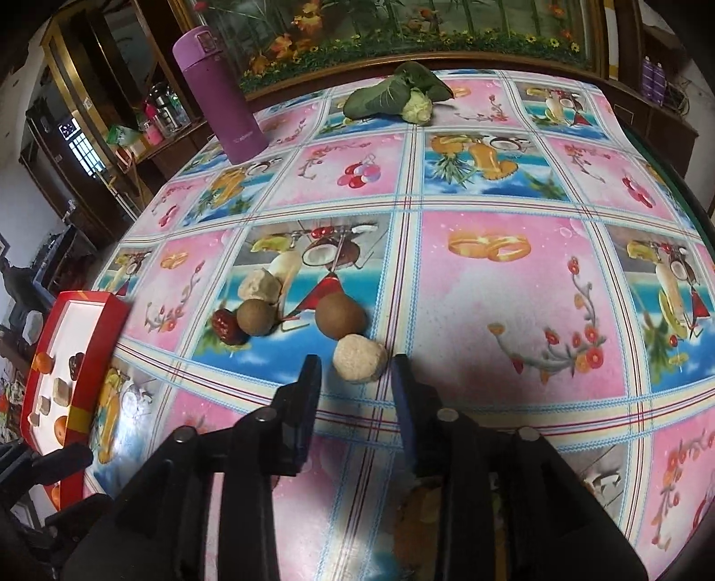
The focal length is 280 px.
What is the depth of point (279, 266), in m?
0.188
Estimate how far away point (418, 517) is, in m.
0.085
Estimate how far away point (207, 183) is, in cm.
34.0
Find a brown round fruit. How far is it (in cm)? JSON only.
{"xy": [338, 315], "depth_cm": 13.2}
